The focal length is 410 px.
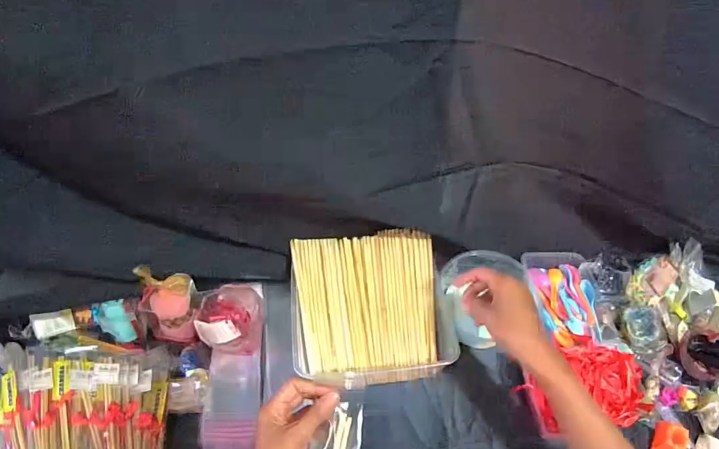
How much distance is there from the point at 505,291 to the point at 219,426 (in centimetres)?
36.7

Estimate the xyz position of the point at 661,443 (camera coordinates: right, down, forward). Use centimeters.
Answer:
(39.4, 27.1, 36.8)

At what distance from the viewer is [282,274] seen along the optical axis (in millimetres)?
570

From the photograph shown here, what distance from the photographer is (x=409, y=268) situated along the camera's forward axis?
0.55m

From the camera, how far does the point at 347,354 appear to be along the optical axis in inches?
19.50

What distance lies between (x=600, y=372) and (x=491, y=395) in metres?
0.15

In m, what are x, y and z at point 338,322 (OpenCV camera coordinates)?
(-0.027, 0.124, 0.514)

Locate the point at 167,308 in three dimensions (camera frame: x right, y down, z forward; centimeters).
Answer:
(-25.8, 10.4, 49.8)

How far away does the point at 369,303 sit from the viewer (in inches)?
20.81

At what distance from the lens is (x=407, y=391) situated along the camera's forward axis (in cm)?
47.3

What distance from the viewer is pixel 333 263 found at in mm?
547

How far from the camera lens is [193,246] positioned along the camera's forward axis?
0.51m

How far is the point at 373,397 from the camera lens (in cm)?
47.2

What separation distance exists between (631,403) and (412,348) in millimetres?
302

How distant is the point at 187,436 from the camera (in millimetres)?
410
